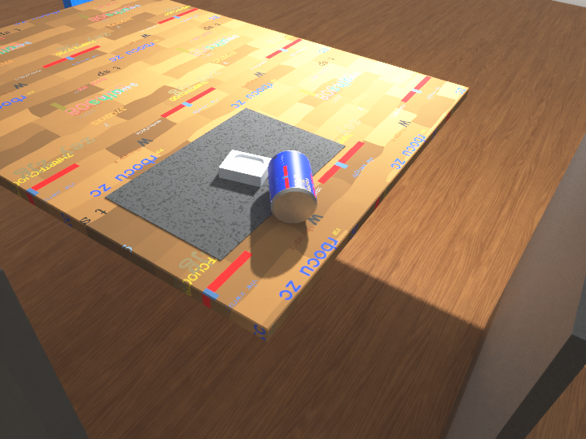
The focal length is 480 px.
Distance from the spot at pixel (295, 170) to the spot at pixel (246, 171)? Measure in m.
0.12
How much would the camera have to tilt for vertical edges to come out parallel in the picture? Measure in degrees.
41
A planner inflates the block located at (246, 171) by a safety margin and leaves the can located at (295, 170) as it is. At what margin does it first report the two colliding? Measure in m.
0.01
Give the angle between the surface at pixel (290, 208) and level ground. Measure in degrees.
90
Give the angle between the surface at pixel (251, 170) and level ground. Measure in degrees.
0
